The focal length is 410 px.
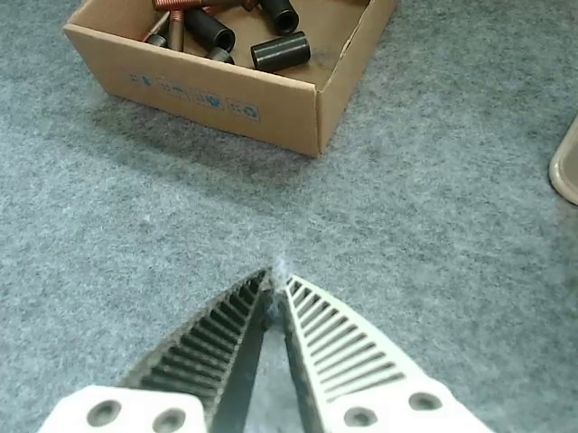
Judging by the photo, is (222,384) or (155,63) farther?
(155,63)

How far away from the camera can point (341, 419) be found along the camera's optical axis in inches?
2.84

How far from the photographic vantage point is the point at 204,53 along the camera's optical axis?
0.28 meters

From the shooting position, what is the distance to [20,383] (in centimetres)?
18.2

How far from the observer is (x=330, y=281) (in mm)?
194

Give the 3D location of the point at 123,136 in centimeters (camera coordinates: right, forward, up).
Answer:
(-10.0, 24.9, 4.7)

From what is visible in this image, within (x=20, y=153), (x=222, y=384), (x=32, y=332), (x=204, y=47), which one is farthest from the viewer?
(x=204, y=47)

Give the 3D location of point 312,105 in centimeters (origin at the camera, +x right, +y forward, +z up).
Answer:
(1.2, 19.3, 5.1)

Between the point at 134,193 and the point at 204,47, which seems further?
the point at 204,47

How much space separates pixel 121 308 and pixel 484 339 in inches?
6.54

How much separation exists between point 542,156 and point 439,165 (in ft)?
0.18

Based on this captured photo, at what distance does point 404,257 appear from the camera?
19.9cm

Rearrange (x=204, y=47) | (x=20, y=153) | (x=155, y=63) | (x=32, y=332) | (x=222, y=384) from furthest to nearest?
(x=204, y=47), (x=20, y=153), (x=155, y=63), (x=32, y=332), (x=222, y=384)

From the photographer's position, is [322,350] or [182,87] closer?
[322,350]

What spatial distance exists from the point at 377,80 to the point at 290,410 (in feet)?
0.64

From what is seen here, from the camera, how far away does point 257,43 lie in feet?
0.91

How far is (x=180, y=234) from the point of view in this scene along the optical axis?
8.38 inches

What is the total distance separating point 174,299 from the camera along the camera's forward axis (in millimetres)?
196

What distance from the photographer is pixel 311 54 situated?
26.9 cm

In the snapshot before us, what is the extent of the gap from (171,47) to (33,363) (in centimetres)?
19.7

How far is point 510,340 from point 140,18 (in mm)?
285

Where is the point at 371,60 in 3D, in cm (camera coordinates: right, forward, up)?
(5.5, 26.7, 10.0)

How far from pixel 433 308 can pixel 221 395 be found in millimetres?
131
